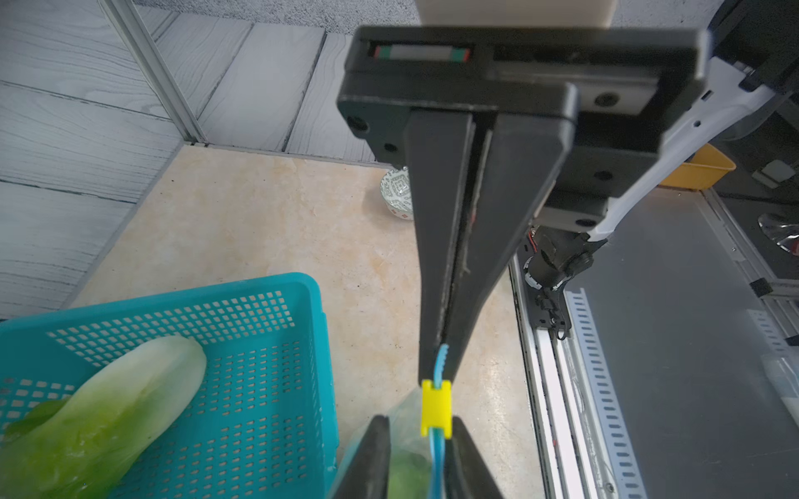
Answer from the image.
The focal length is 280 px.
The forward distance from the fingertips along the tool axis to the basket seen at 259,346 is 9in.
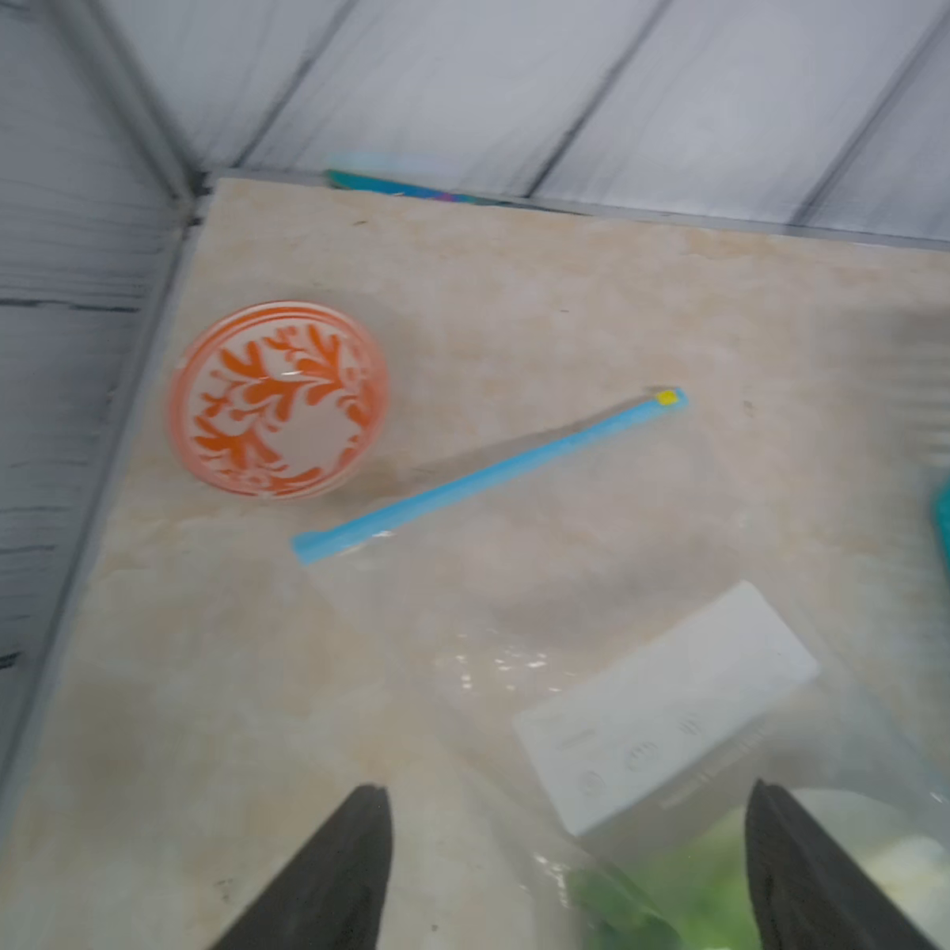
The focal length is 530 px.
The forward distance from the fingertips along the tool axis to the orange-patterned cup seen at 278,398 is 10in.
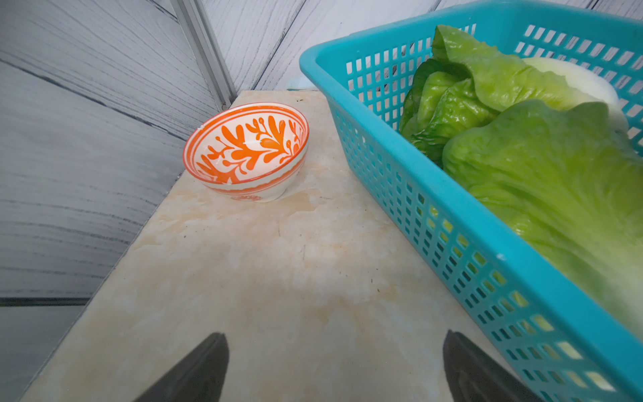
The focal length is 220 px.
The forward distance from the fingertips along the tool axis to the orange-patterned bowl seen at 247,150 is 7in.
